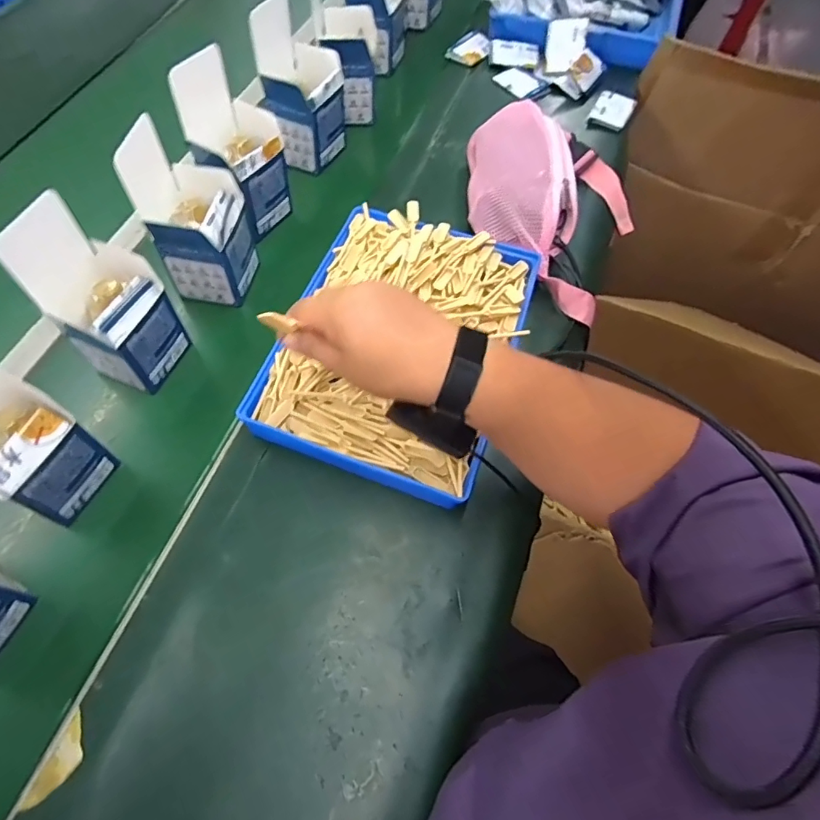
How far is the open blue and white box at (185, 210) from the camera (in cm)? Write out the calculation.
Endpoints: (141, 114), (241, 304)
Real size: about 23.8 cm
Apparent size = sqrt((241 - 141)^2 + (304 - 114)^2) = 215 px
Focal length: about 490 px
Depth = focal length * real size / apparent size = 490 * 23.8 / 215 = 54.2 cm
